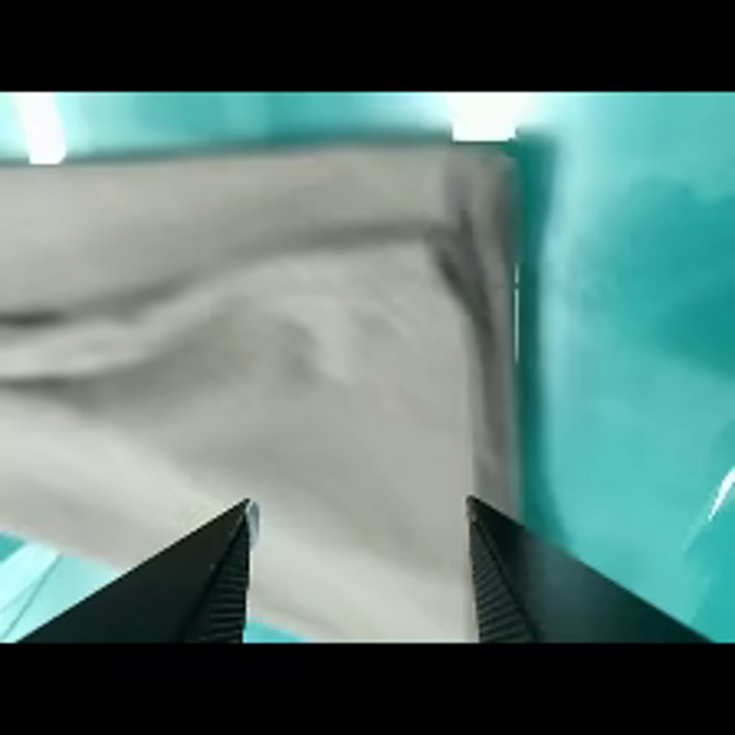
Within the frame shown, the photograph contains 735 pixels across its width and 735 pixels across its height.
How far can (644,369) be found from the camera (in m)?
0.212

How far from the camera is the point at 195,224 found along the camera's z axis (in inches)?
10.64

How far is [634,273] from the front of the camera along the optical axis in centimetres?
20.2

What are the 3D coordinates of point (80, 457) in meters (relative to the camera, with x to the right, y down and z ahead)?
(-0.119, 0.025, 0.375)

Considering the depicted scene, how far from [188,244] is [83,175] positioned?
0.051 metres

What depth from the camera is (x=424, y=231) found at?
0.744 ft

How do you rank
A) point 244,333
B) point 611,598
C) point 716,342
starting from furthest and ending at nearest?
point 244,333, point 716,342, point 611,598

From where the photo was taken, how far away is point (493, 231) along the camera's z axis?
0.216 metres

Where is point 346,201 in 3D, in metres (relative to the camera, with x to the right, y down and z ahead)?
(0.008, -0.065, 0.236)

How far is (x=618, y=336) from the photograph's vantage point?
212 mm

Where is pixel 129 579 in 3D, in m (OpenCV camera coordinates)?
(-0.032, 0.029, 0.126)

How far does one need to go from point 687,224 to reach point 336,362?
0.390ft

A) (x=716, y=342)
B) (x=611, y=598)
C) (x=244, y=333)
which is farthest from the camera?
(x=244, y=333)

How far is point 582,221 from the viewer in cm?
20.3

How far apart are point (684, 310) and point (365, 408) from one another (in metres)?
0.109

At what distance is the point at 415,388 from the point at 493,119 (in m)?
0.089

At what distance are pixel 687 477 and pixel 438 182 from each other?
11.2 cm

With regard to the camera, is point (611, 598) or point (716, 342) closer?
point (611, 598)

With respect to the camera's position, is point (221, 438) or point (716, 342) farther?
point (221, 438)

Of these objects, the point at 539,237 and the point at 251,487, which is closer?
the point at 539,237

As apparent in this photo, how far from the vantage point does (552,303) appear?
21.7cm

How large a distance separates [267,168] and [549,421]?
12.2 centimetres

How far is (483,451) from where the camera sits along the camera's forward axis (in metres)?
0.251
